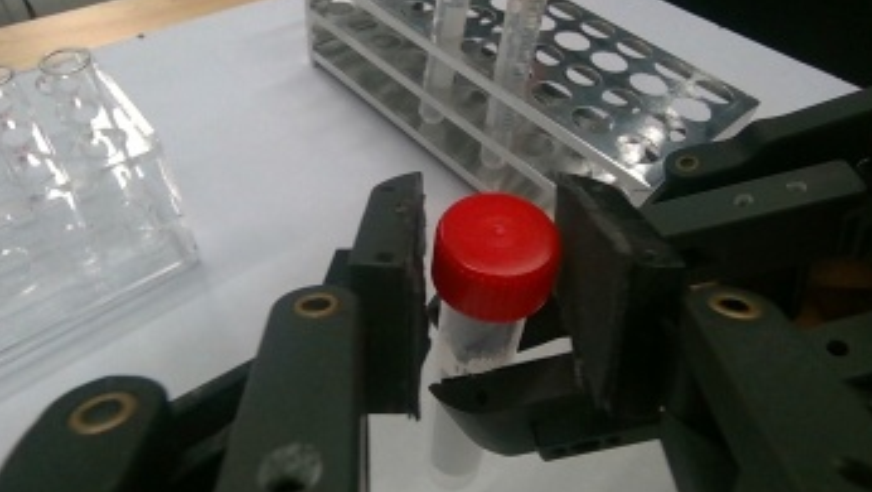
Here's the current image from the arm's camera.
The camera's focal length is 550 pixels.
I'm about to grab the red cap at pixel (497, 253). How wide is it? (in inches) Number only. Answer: 0.8
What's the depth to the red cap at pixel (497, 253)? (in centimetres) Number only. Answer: 9.4
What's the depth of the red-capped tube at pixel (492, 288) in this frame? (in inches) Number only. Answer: 3.6
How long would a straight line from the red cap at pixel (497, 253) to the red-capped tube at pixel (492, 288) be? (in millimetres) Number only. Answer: 6
